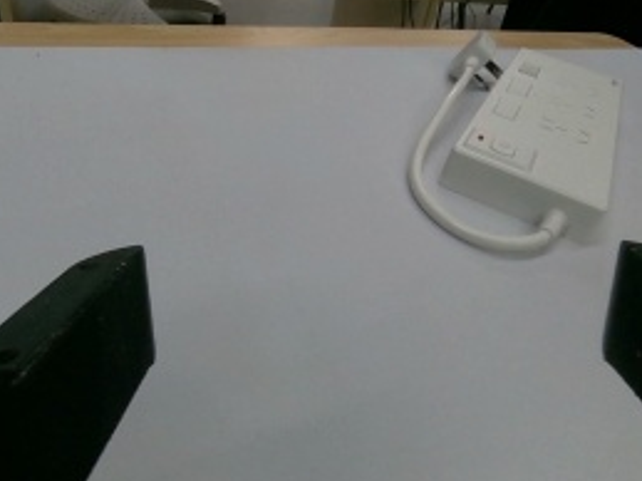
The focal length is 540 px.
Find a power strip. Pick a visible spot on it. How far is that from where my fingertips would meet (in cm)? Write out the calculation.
Where the fingertips would meet: pixel (365, 274), depth ≈ 11.4 cm
Power strip: pixel (539, 147), depth ≈ 31.3 cm
Ahead = object depth − fingertip depth = 31.3 − 11.4 = 19.9 cm
Right of the fingertips ≈ 11.8 cm
Down from the fingertips ≈ -6.1 cm
Distance = √(ahead² + right² + down²) = √(19.9² + 11.8² + (-6.1)²) = 23.9 cm
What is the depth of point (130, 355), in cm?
8.9
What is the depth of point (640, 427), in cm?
20.4
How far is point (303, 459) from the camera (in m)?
0.173
